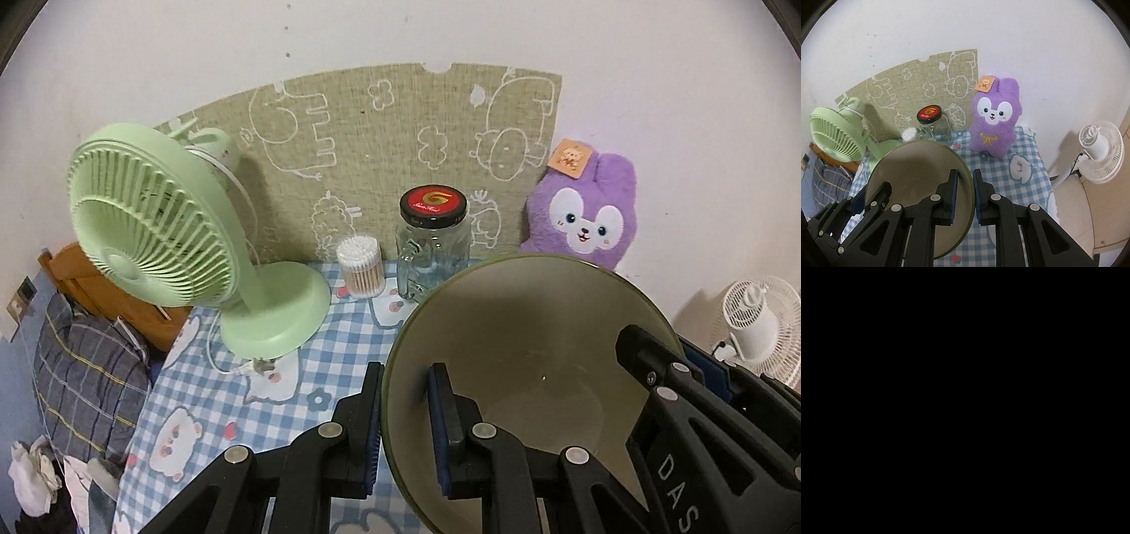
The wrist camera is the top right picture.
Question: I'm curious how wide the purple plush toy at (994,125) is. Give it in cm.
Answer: My estimate is 12.2 centimetres.

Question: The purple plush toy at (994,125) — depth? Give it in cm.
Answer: Estimated at 30.8 centimetres.

